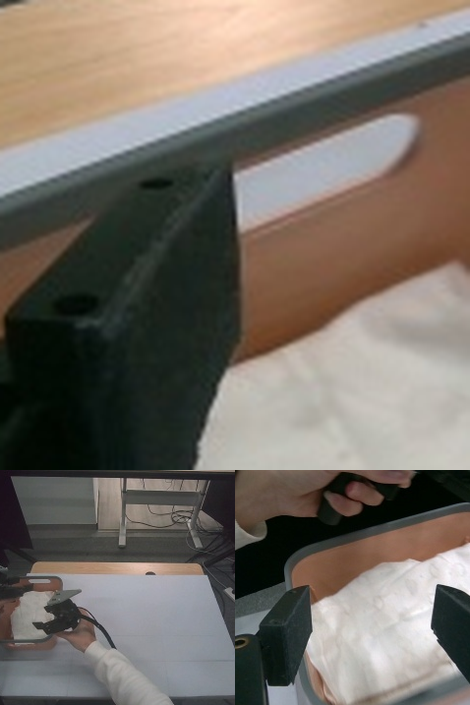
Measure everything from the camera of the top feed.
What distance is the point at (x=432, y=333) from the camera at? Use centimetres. From the lens, the point at (x=432, y=333) is about 22.9 centimetres away.
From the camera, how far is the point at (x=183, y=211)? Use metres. From the viewpoint of this photo, the point at (x=183, y=211) is 0.098 metres away.
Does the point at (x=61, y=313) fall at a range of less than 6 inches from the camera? Yep.
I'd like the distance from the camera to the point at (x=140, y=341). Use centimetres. The z-distance from the camera to the point at (x=140, y=341) is 8.3 centimetres.
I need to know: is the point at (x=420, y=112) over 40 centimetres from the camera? Nope.
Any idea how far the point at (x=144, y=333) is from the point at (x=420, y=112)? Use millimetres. As the crow flies, the point at (x=144, y=333) to the point at (x=420, y=112) is 144 millimetres.
